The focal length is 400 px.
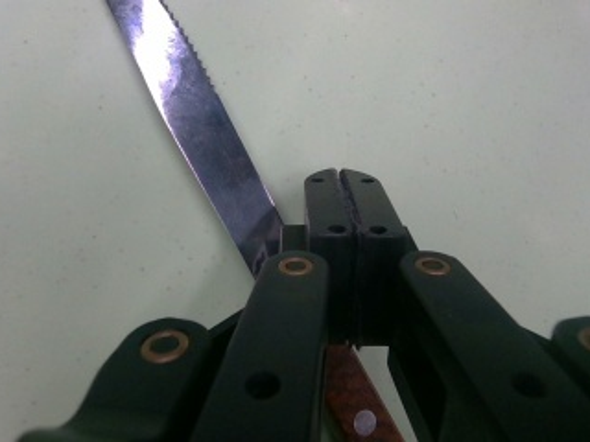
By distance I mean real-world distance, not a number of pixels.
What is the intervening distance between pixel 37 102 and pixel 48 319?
0.052 metres

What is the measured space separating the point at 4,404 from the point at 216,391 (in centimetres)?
7.1

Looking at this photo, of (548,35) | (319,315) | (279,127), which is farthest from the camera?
(548,35)

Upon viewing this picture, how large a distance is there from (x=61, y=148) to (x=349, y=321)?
0.080 m

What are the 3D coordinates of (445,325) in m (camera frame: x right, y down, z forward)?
(0.023, 0.016, 0.060)

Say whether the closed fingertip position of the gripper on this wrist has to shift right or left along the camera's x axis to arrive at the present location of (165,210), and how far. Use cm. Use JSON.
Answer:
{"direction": "left", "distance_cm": 4.2}

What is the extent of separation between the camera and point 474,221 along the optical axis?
12.2cm

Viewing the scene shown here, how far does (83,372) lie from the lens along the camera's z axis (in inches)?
3.72

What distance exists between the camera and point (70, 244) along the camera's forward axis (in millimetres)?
97

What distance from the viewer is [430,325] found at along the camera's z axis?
0.062 m

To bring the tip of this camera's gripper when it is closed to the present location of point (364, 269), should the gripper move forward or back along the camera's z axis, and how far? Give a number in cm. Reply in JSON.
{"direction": "back", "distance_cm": 2.8}

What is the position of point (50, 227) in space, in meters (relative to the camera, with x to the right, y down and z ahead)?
(-0.058, 0.002, 0.097)

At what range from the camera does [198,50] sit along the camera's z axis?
11.0cm

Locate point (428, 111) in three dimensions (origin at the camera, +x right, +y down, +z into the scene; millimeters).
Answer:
(42, -34, 123)

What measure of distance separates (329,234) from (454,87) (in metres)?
0.079

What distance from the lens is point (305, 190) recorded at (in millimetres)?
95

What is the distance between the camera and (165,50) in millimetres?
108

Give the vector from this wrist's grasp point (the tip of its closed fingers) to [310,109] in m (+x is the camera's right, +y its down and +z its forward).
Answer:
(-0.005, -0.027, 0.007)

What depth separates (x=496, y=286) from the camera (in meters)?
0.121

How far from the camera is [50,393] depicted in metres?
0.093

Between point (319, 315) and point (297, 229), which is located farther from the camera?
point (297, 229)

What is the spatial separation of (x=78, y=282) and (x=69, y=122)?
3.9 centimetres

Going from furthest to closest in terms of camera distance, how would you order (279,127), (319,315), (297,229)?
1. (279,127)
2. (297,229)
3. (319,315)

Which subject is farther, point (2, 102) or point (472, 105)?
point (472, 105)

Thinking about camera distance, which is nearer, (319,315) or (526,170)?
(319,315)

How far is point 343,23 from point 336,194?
0.198 ft

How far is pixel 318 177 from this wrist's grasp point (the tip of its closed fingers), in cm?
0.8
